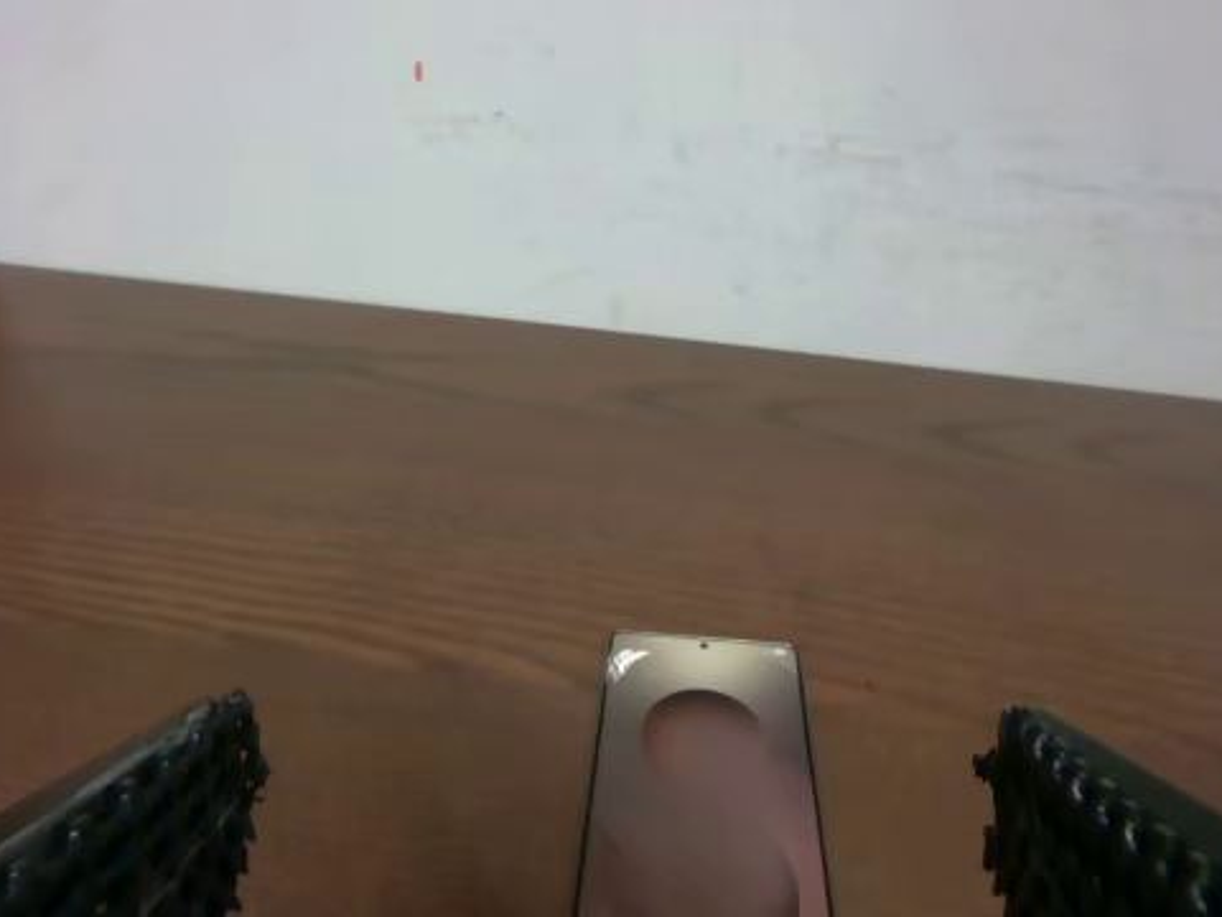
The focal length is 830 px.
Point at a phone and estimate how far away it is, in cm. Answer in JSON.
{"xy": [701, 844], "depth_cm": 26.8}
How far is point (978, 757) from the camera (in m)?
0.30
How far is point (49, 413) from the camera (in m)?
0.45
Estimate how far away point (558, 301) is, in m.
0.61
